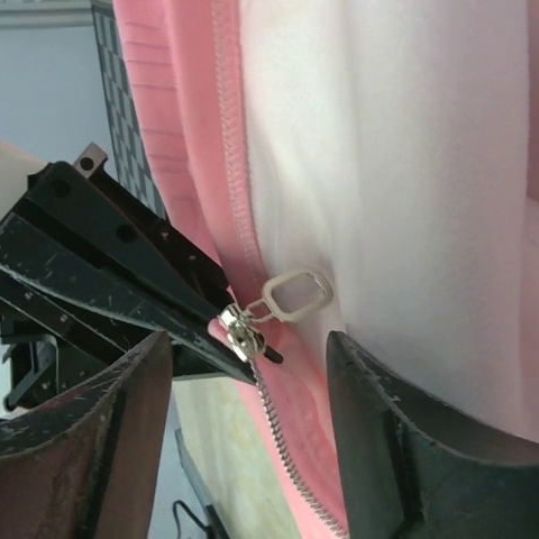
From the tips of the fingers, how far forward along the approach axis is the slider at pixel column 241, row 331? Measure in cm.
1.7
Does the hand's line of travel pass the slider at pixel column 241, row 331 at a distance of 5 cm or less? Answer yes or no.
yes
